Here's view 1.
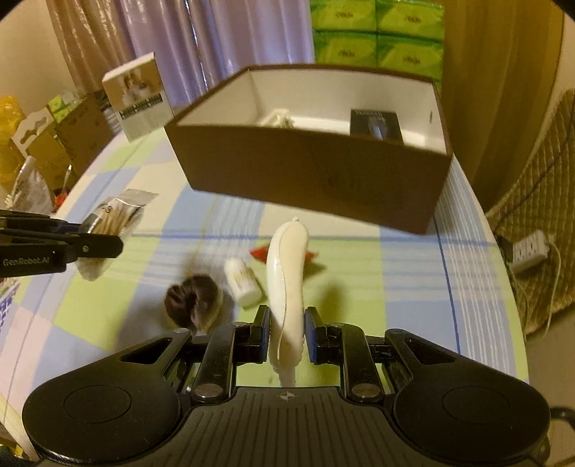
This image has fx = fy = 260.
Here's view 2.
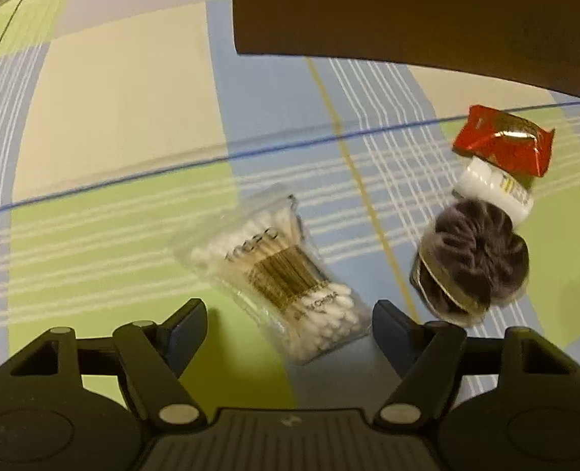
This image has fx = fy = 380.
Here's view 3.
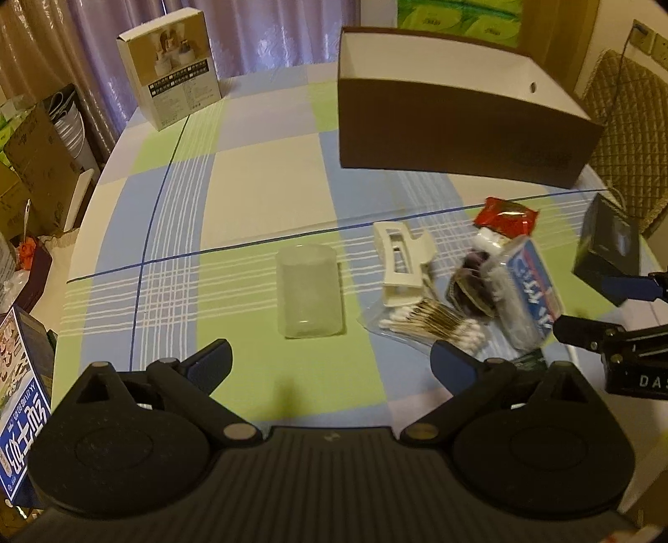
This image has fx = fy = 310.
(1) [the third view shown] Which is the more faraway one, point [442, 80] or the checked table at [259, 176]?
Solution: Point [442, 80]
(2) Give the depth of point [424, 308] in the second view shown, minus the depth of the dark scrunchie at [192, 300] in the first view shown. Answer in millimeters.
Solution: -59 millimetres
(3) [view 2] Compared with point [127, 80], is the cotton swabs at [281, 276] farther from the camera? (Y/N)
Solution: N
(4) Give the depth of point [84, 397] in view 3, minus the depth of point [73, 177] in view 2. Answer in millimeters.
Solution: -147 millimetres
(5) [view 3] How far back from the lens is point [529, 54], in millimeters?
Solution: 386 millimetres
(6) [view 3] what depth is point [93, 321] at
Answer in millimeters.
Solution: 259 millimetres
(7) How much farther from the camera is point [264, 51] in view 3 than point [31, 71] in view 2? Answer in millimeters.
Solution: 920 millimetres
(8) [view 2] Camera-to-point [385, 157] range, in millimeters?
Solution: 230 millimetres
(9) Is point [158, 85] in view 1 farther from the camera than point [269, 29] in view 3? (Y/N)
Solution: N
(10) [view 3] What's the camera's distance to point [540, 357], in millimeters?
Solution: 229 millimetres
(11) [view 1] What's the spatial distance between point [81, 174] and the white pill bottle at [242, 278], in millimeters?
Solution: 1200 millimetres
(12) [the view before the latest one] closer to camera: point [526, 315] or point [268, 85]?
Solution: Point [526, 315]
